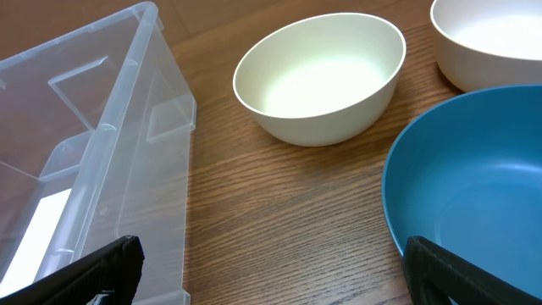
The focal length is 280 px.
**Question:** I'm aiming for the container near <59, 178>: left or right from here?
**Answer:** left

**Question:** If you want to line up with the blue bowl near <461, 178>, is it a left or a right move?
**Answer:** right

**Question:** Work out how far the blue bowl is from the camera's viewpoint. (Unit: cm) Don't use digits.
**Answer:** twenty-one centimetres

